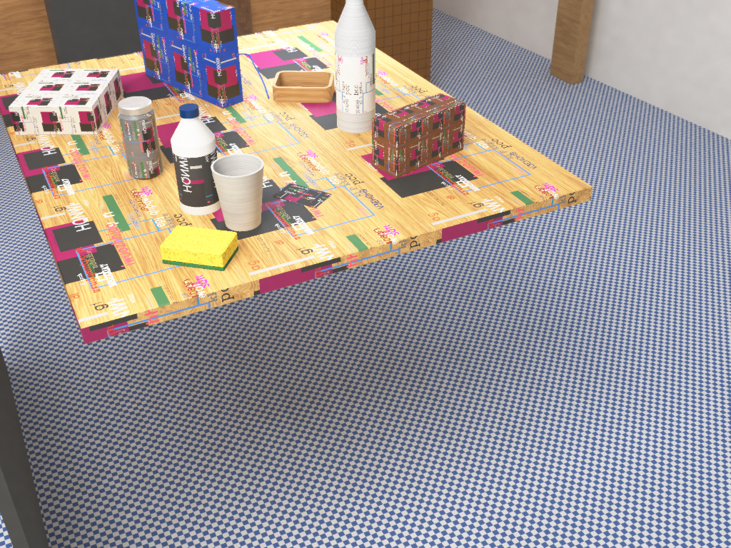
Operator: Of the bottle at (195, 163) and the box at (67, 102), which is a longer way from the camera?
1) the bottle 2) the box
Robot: 2) the box
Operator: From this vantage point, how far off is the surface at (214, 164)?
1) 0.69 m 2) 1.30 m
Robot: 2) 1.30 m
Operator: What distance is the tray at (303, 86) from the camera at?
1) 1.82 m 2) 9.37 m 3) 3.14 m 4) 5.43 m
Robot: 1) 1.82 m
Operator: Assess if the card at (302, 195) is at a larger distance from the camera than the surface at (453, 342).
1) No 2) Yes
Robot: 1) No
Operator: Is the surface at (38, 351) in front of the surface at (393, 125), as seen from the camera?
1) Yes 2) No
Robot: 2) No
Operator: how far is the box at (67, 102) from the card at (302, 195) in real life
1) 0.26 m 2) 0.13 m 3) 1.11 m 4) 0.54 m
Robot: 4) 0.54 m
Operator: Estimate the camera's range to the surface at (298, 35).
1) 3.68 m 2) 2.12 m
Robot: 2) 2.12 m
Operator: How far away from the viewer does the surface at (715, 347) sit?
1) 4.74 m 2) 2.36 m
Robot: 2) 2.36 m
